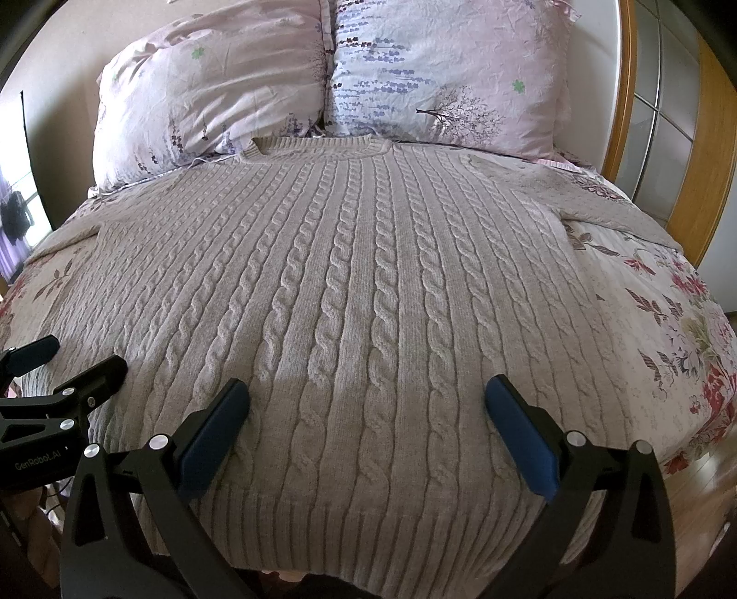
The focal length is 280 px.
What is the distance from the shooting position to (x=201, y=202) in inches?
10.21

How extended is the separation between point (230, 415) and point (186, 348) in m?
0.059

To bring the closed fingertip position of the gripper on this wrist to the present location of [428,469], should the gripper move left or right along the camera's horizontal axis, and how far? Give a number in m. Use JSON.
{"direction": "right", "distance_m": 0.023}

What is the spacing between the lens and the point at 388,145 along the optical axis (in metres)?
0.364

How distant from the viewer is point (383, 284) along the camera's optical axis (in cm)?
16.5

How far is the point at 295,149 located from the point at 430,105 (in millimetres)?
226

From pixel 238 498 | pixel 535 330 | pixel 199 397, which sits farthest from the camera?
pixel 535 330

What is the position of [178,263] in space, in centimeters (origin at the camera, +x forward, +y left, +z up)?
(17.7, 14.2, 2.7)

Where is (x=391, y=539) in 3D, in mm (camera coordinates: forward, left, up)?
(75, -8, -87)

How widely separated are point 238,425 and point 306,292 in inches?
3.34

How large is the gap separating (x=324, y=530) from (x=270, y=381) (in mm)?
69

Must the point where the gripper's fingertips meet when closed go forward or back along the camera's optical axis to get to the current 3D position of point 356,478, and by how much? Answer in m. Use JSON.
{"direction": "back", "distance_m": 0.037}

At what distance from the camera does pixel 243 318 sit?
141 mm

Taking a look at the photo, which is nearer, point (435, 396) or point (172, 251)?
point (435, 396)

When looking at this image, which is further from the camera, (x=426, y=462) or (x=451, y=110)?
(x=451, y=110)

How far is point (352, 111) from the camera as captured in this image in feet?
1.251

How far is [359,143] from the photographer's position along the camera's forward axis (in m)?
0.378

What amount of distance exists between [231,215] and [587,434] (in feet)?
1.009

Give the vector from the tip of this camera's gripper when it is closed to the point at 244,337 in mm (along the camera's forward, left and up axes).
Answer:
(4, 64, 17)

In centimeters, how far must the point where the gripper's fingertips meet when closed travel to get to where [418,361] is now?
2.4

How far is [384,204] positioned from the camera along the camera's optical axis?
0.244 m

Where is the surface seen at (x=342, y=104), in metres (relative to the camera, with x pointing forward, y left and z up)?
(0.379, 0.042, 0.316)

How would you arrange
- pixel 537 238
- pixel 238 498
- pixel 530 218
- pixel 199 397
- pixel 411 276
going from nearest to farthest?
pixel 238 498 < pixel 199 397 < pixel 411 276 < pixel 537 238 < pixel 530 218

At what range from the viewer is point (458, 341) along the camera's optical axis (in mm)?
138

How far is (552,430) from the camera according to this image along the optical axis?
2.68 inches

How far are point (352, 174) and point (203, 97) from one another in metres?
0.303

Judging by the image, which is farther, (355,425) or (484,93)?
(484,93)
